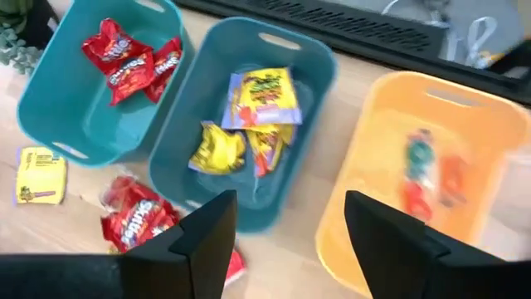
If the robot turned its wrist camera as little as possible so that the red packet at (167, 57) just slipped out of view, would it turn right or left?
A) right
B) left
A
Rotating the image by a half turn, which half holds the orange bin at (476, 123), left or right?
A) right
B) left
B
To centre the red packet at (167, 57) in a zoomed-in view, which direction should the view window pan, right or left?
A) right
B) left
B
